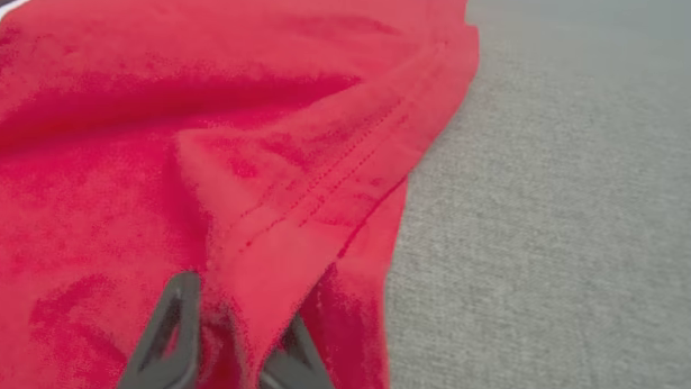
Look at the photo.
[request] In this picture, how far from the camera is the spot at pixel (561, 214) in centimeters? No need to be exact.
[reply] 18 centimeters
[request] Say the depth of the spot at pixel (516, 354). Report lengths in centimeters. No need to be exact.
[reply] 14 centimeters
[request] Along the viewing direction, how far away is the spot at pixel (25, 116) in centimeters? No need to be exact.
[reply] 14 centimeters
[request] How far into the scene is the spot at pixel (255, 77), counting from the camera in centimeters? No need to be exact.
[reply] 17 centimeters
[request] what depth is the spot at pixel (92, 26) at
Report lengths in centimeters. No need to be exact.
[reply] 15 centimeters
